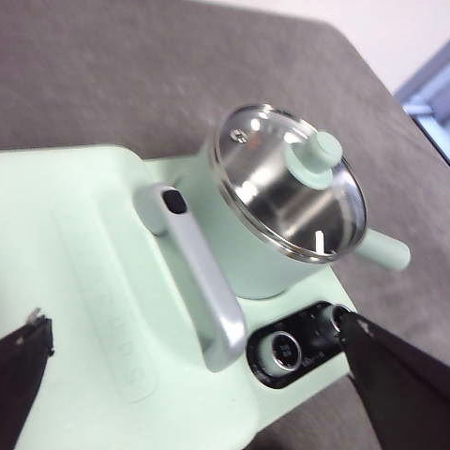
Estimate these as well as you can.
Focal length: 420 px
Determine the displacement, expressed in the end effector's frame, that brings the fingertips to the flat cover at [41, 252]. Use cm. 10.4 centimetres to the left, 4.4 centimetres down, 15.3 centimetres forward.
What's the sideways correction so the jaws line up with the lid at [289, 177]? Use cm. 7.2 centimetres to the right.
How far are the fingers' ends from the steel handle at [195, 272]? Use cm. 16.3 centimetres.
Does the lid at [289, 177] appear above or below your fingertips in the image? Above.
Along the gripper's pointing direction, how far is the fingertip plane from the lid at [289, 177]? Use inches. 8.8 inches.
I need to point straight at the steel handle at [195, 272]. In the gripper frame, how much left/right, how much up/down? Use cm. 0.2 centimetres to the left, 5.9 centimetres down.
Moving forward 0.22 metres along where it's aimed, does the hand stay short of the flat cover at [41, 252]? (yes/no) No.
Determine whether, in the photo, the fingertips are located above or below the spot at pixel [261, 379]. Above.
